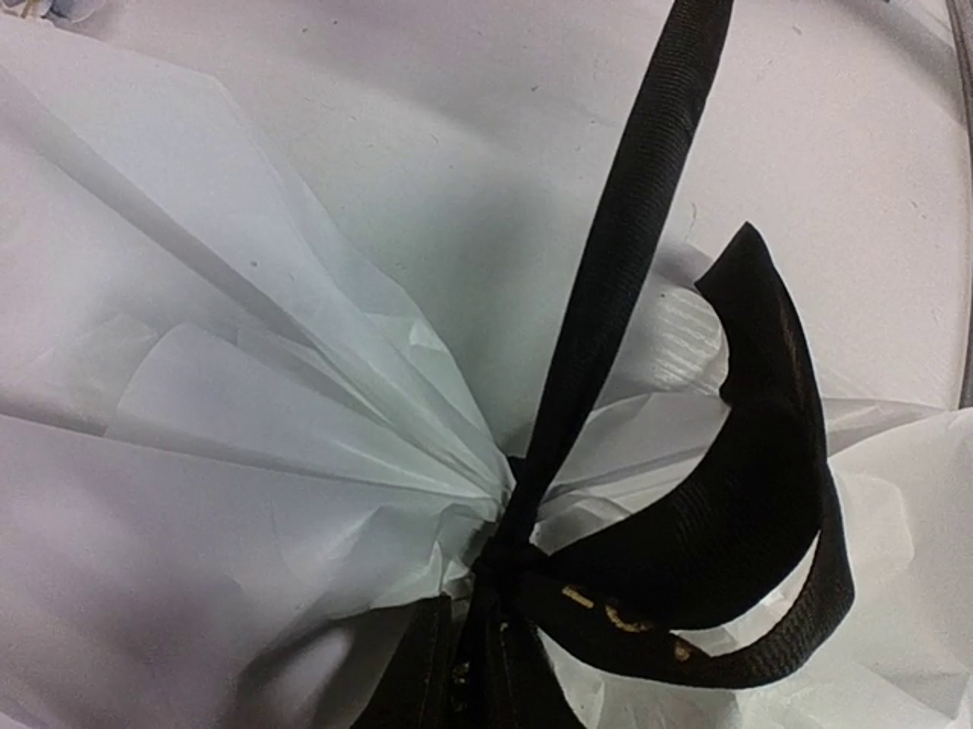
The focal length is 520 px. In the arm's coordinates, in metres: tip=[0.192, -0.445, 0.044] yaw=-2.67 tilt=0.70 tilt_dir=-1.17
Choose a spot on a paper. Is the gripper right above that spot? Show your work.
Paper: at (251, 459)
Spot straight below the gripper: (465, 577)
Offset right in the picture ≈ -0.065 m
Offset up in the picture ≈ 0.032 m
Picture right, in the arm's axes = (cos(yaw), sin(yaw)) = (cos(-2.67), sin(-2.67)) = (-0.891, -0.454)
Picture up, in the arm's axes = (-sin(yaw), cos(yaw)) = (0.454, -0.891)
Move = offset right × picture right + offset up × picture up = -0.065 × (-0.891, -0.454) + 0.032 × (0.454, -0.891) = (0.072, 0.001) m
Target = tip + move = (0.192, -0.445) + (0.072, 0.001) = (0.264, -0.444) m
Distance to move = √(0.072² + 0.001²) = 0.072 m
Lined up (within 0.02 m)? 0.072 ≥ 0.02, so no
